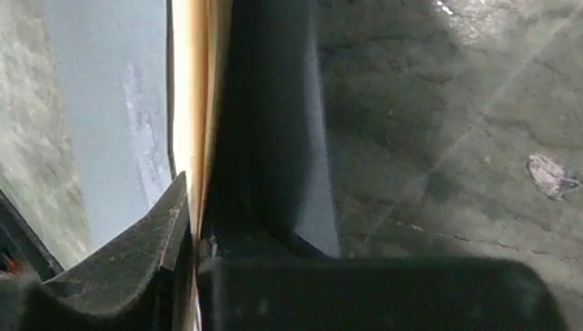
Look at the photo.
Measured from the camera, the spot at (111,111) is nineteen centimetres away.
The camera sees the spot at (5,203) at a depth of forty centimetres.
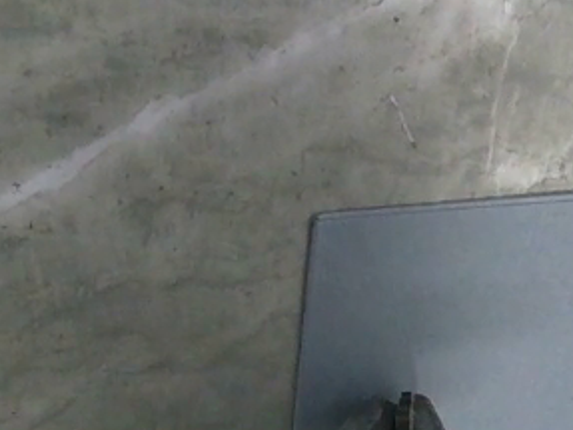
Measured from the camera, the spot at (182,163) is twelve centimetres away.
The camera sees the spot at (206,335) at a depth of thirteen centimetres.
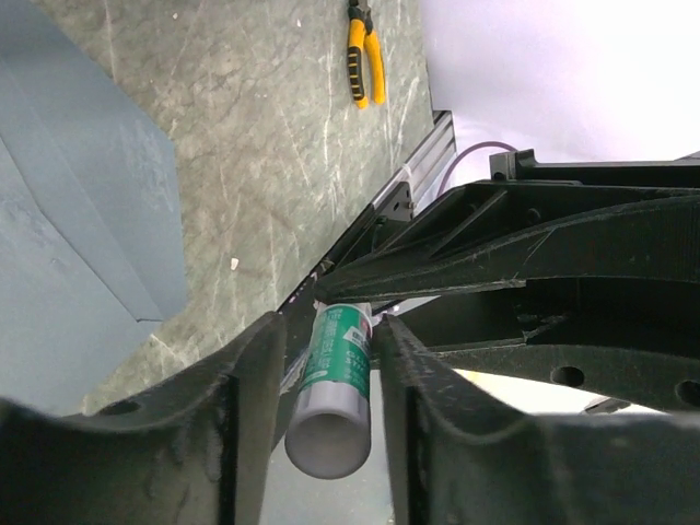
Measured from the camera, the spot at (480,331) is sixteen centimetres away.
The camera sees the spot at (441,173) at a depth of seventy-five centimetres.
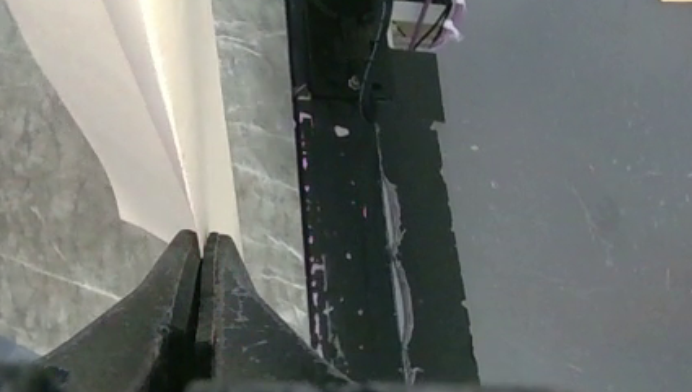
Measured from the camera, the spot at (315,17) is fifty-eight centimetres away.
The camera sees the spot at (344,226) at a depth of fifty-three centimetres.
